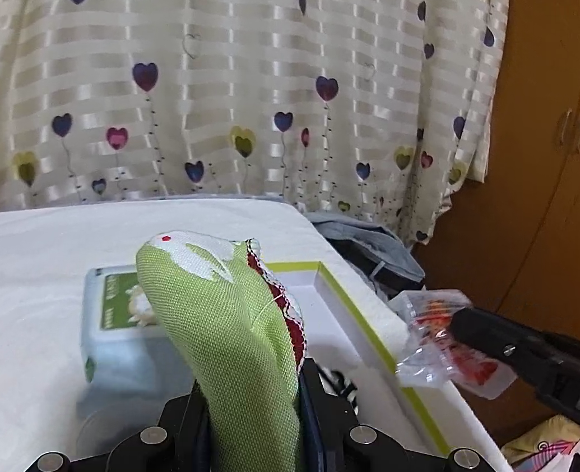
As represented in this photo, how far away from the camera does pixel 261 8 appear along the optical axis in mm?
603

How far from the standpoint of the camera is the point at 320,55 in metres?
0.758

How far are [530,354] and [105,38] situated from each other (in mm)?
753

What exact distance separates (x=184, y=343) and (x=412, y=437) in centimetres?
22.4

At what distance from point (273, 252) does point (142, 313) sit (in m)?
0.256

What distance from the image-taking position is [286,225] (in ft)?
1.786

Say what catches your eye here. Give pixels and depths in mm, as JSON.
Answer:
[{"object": "green pouch", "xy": [233, 348], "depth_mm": 88}]

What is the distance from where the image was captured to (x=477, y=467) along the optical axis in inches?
2.23

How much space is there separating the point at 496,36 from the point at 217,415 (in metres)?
1.091

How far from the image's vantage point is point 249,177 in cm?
81.5

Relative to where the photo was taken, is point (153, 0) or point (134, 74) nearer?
point (153, 0)

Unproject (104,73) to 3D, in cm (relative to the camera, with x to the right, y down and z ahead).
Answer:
(-35.1, -33.5, 55.8)

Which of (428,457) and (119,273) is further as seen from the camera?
(119,273)

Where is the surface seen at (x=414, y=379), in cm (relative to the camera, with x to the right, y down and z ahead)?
(7.3, 7.9, 17.7)

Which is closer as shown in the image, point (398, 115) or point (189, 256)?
point (189, 256)

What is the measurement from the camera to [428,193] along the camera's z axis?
0.968 metres

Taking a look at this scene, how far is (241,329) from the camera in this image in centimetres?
9.2

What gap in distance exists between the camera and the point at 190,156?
2.224 ft
